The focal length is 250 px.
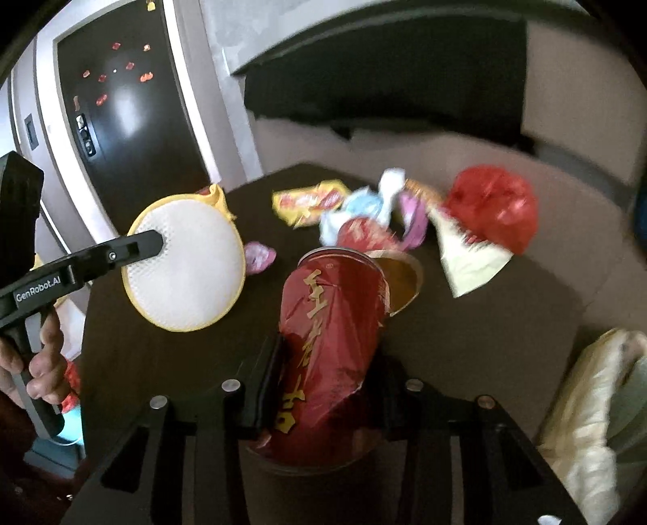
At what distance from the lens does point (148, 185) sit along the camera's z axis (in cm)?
169.6

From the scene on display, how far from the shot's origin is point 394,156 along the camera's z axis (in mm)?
334

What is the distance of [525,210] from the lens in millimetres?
168

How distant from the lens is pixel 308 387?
0.075 m

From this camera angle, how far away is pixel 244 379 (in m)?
0.078

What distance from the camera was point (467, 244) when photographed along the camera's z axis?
0.210 m

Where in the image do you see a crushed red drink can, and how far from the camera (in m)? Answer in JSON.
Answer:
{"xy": [332, 339], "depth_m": 0.082}

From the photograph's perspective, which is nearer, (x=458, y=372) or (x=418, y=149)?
(x=458, y=372)

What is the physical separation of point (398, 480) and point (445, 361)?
0.307ft

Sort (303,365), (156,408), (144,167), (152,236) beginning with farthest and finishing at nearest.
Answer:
(144,167) > (152,236) > (303,365) > (156,408)

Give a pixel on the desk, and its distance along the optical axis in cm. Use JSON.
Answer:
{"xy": [464, 343], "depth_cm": 16.8}

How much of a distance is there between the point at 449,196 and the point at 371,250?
15.3 centimetres

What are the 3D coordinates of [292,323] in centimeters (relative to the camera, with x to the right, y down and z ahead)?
(-1.2, 2.1, 10.2)

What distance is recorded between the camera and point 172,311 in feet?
0.549

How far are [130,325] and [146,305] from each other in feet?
0.463

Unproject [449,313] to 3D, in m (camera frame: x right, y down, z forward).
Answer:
(0.110, 0.034, 0.192)

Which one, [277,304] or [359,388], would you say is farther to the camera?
[277,304]

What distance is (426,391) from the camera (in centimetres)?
7.1

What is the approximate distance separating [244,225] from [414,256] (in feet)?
0.781
